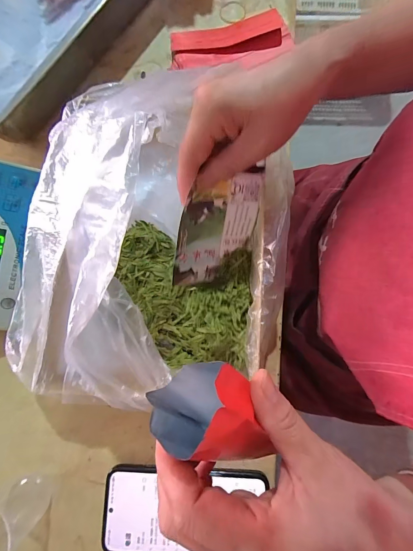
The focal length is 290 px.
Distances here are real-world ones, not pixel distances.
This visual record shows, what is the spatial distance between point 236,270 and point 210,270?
0.03 m

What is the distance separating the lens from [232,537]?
0.14m

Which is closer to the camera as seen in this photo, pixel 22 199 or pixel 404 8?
pixel 404 8

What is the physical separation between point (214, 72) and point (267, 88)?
5.4cm

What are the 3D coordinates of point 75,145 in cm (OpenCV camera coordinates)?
(-9.7, -9.7, 21.6)

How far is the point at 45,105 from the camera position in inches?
15.49

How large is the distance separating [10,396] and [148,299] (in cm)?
19.6

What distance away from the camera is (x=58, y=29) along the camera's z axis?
0.41 metres

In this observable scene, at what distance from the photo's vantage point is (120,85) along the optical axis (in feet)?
1.00

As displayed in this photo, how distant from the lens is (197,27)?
0.42 metres

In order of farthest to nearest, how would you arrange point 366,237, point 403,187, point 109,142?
point 366,237 > point 403,187 > point 109,142

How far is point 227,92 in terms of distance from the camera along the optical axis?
0.662 ft

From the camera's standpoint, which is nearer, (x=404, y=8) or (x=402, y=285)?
(x=402, y=285)

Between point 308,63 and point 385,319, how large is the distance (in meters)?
0.20

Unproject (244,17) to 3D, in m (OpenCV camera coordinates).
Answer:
(0.054, -0.370, 0.408)

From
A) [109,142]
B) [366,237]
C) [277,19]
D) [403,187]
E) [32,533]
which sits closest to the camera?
[109,142]

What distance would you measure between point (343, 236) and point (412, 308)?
3.86 inches

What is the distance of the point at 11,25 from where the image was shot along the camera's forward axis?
40.5 cm

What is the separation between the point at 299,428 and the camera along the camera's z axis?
0.17m

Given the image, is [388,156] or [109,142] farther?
[388,156]

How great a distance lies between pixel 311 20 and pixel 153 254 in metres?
1.10

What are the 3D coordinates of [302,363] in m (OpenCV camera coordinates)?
(0.143, 0.129, 0.442)

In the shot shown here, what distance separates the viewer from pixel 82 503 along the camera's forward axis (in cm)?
31.6
